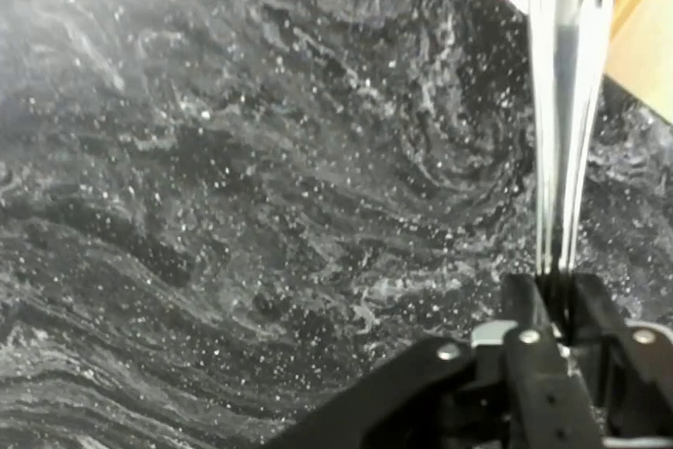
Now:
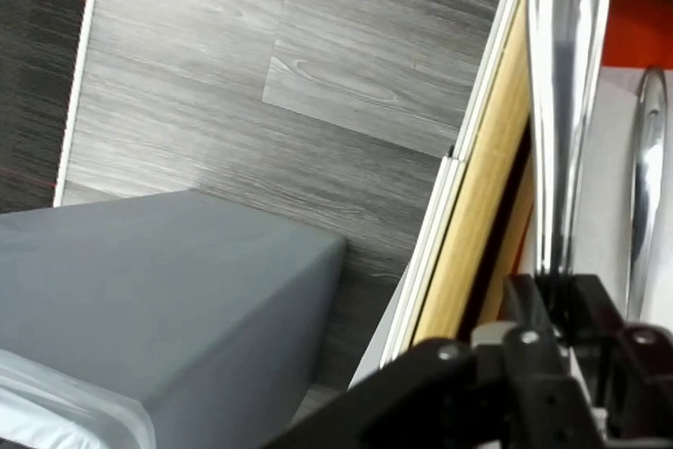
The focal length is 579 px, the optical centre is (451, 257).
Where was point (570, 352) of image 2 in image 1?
moved
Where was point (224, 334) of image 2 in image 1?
out of view
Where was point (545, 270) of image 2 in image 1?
moved
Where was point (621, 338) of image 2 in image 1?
on the gripper
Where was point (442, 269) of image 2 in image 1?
out of view
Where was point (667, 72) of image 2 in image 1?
out of view
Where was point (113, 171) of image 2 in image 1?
out of view
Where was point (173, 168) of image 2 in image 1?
out of view
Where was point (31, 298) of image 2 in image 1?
out of view
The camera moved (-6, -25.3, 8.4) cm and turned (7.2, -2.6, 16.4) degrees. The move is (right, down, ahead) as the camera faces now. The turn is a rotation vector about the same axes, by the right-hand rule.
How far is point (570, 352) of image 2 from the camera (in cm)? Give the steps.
In image 1: it moved, so can't triangulate
Depth ≈ 16.3 cm
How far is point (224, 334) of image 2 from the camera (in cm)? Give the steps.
In image 1: out of view, so can't triangulate
Depth ≈ 49.1 cm
